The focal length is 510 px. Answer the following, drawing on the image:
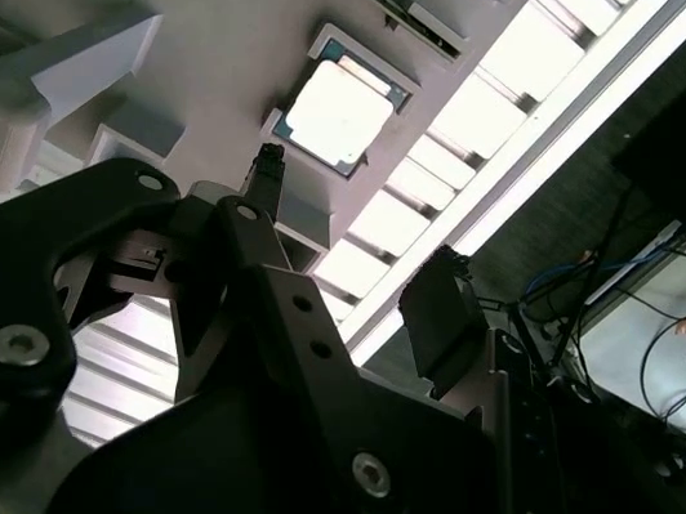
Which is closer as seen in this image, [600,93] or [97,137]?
[97,137]

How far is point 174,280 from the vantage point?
0.107 m

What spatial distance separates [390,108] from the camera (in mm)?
254

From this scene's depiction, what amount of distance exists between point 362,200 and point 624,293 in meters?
1.160

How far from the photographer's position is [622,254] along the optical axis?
1.317 m

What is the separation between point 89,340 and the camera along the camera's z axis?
14.10 inches

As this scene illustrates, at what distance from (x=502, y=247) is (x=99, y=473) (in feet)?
4.453

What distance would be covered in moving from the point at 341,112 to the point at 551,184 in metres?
1.109

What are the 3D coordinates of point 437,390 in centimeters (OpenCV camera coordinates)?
(2.3, 3.3, 12.7)

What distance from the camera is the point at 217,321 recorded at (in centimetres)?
9.6

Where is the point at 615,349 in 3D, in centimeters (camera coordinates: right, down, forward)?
(70.4, 24.0, 134.8)

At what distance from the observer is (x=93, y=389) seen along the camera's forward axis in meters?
0.385

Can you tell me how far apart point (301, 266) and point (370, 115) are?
0.291 feet

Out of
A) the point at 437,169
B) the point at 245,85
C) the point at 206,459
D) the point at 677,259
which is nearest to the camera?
the point at 206,459

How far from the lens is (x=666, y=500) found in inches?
3.57

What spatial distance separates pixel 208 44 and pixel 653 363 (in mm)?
1491

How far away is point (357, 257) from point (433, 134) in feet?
0.293

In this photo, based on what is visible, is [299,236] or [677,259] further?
[677,259]

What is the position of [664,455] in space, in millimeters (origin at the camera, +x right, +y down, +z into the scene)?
(1049, 649, 1704)

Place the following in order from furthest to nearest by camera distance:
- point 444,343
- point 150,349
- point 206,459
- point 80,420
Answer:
point 80,420 → point 150,349 → point 444,343 → point 206,459

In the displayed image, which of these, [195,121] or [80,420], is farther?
[80,420]

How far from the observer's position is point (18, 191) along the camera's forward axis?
0.292 m

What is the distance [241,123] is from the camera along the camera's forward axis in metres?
0.270
